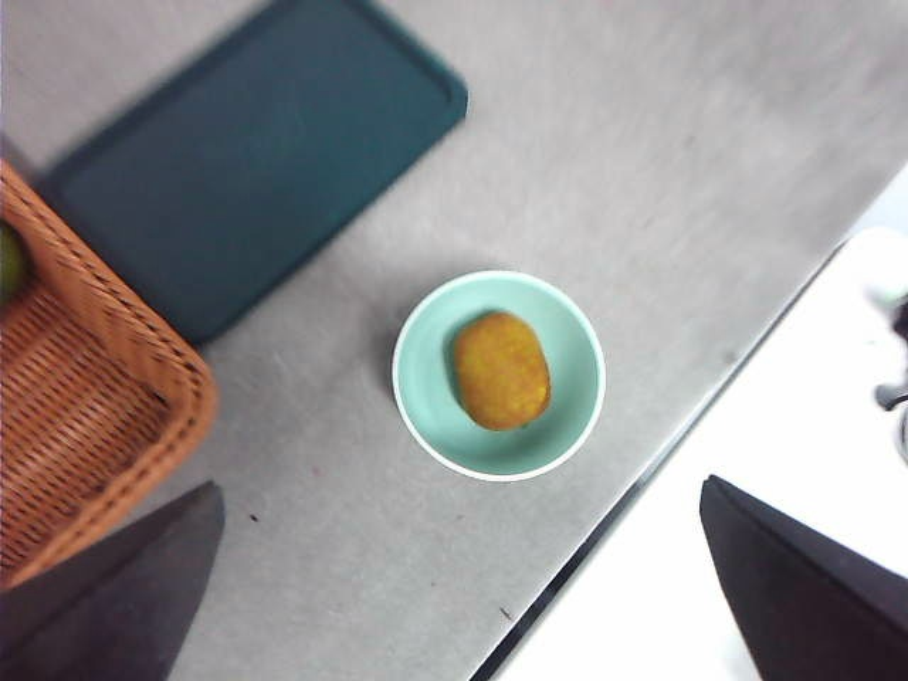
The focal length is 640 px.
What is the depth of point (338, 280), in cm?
42.7
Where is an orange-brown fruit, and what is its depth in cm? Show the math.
Location: (500, 369)
Opposite edges: (488, 314), (513, 428)
Apparent span = sqrt((513 - 488)^2 + (428 - 314)^2) = 117 px
Actual span: about 6.9 cm
Depth = focal length * actual span / apparent span = 640 * 6.9 / 117 = 37.7 cm
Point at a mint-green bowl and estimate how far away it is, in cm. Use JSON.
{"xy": [422, 414], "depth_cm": 39.4}
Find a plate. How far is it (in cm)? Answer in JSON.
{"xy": [257, 158], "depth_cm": 44.2}
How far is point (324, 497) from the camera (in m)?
0.389
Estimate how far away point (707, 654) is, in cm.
37.8
